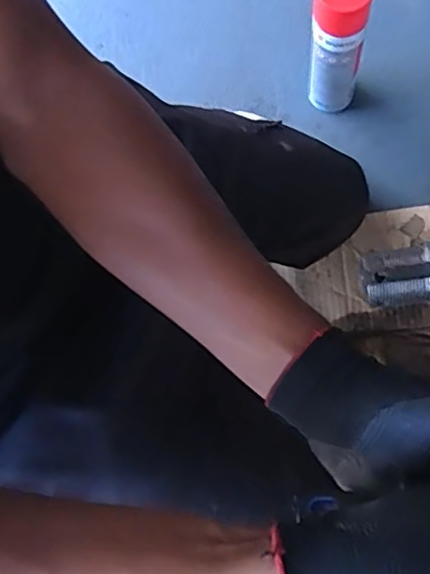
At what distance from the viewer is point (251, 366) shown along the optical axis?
34.8 centimetres

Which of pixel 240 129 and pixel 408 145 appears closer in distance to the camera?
pixel 240 129

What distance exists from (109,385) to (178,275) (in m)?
0.161

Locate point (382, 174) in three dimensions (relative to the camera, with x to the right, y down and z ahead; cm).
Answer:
(24.3, -16.4, 84.1)

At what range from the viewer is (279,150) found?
666 millimetres

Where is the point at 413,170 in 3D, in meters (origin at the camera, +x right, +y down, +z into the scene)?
(0.286, -0.168, 0.832)

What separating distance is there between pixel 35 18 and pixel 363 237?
582mm

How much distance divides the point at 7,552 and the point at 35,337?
0.201 meters

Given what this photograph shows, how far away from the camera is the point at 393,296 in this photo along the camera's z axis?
0.883 ft

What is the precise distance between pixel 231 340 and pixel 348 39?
0.486m

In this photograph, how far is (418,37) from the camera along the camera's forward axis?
0.964 metres

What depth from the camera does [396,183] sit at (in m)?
0.830

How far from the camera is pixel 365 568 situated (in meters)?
0.255

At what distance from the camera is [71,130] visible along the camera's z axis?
34.5cm

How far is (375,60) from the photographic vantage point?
0.977 meters

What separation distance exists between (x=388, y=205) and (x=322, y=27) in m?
0.264

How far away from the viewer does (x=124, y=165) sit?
13.74 inches

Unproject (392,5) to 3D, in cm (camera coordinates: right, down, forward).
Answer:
(31.3, -49.9, 101.8)

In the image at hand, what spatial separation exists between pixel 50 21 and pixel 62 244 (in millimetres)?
186
